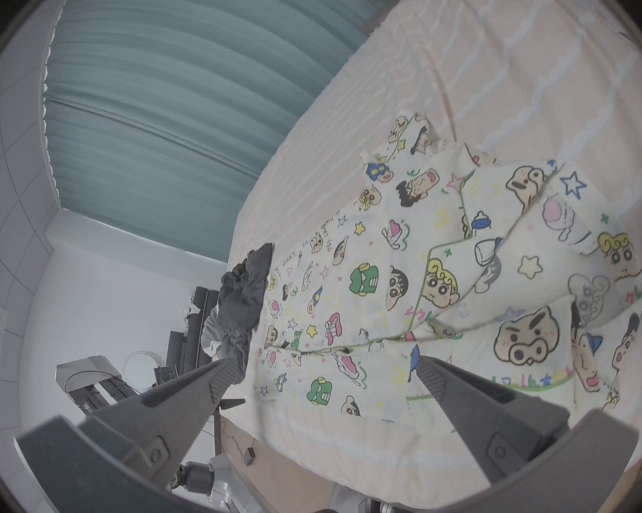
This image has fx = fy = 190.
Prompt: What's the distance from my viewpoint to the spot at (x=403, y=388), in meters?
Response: 0.165 meters

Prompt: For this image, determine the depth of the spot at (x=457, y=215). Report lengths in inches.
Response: 7.3 inches

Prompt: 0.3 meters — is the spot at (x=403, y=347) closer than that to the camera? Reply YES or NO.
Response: YES

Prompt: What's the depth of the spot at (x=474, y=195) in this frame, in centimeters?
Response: 16.0 centimeters

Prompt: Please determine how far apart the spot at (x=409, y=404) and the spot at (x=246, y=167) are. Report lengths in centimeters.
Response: 188.4 centimeters

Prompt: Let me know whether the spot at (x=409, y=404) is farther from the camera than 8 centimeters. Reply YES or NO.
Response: YES

